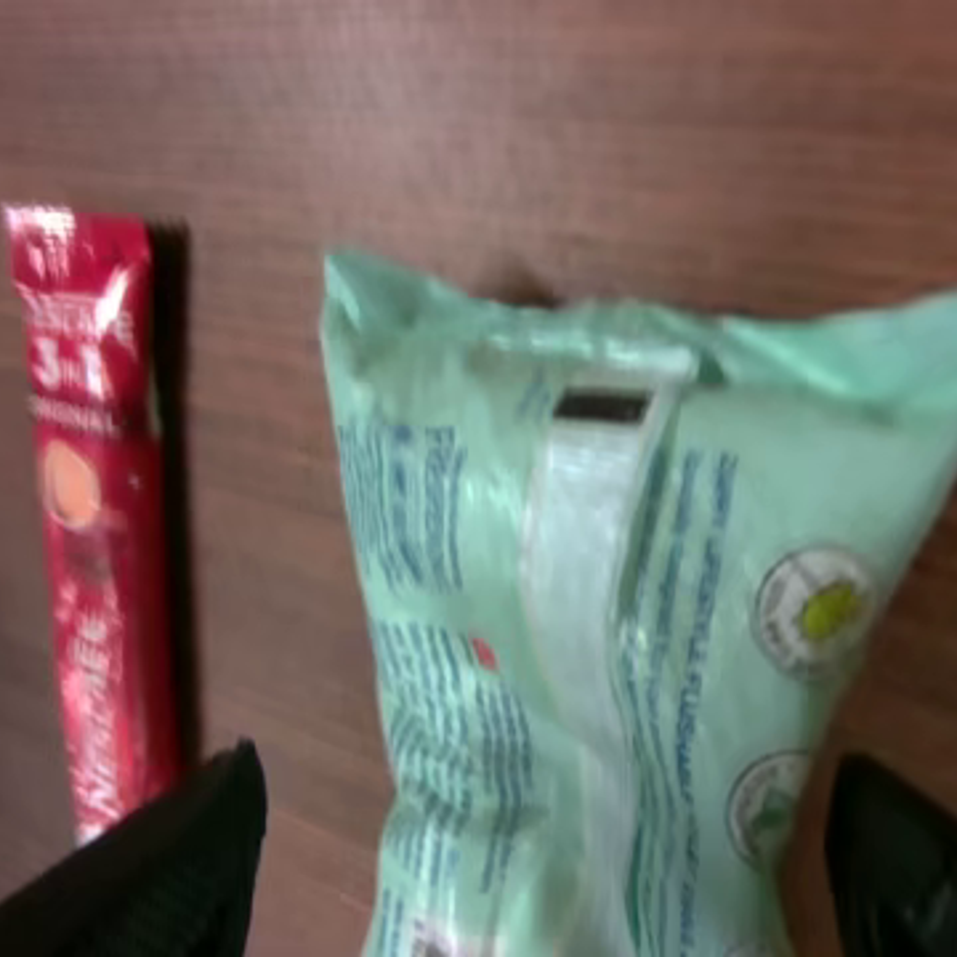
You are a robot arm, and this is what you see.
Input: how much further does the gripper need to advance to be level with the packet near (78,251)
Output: 8 centimeters.
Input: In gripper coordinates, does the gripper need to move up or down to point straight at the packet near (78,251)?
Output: Up.
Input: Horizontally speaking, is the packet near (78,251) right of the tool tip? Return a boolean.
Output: false
